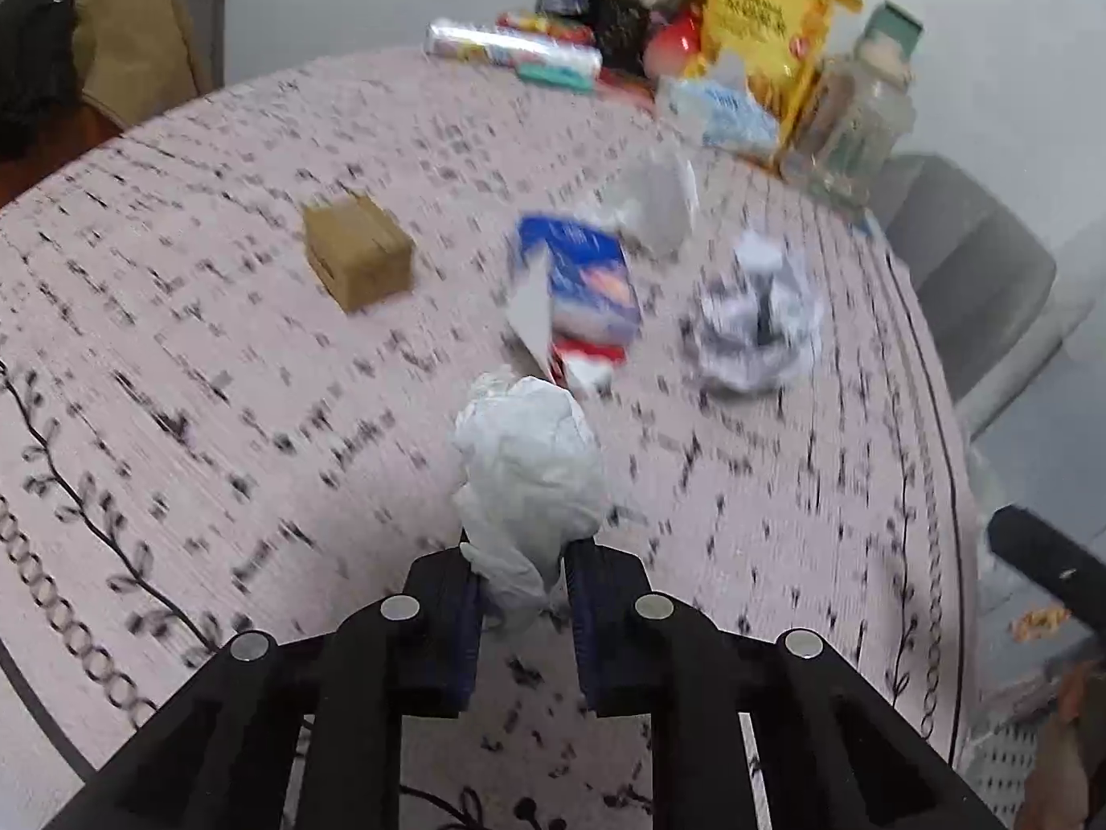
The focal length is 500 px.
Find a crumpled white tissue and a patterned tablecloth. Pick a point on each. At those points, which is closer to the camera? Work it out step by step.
Crumpled white tissue: at (527, 471), depth ≈ 10.0 cm
Patterned tablecloth: at (121, 359), depth ≈ 14.9 cm
Comparison: 10.0 < 14.9
Closer: crumpled white tissue
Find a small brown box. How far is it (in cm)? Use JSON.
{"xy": [358, 254], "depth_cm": 17.6}
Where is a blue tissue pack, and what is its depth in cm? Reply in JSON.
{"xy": [579, 278], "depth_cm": 20.5}
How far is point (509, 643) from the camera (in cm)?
12.6
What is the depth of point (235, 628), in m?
0.11
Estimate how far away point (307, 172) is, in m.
0.26
